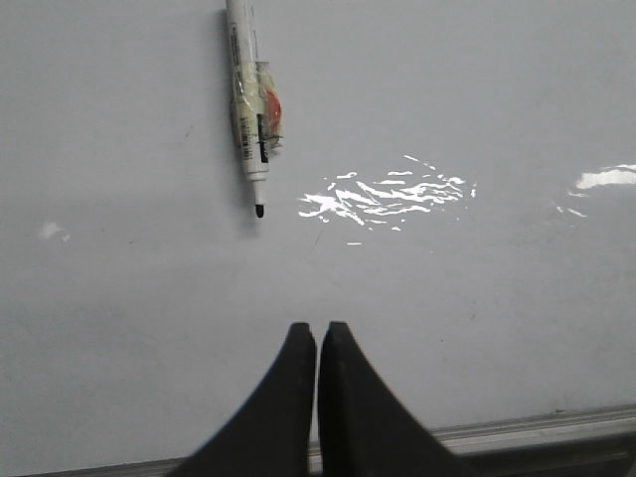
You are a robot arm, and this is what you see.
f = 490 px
**Question:** gripper pushed 130 millimeters where it points... still short of the white marker? Return a boolean.
**Answer:** true

**Question:** gripper pushed 90 millimeters where it points... still short of the whiteboard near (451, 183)? Return a boolean.
**Answer:** true

**Question:** Is it an upward or downward move in the gripper's image to point at the white marker?
**Answer:** up

**Question:** Side offset from my fingertips to the whiteboard?
**Answer:** 88 millimeters right

**Question:** What lateral offset do the fingertips have to make up to be aligned with the white marker?
**Answer:** 38 millimeters left

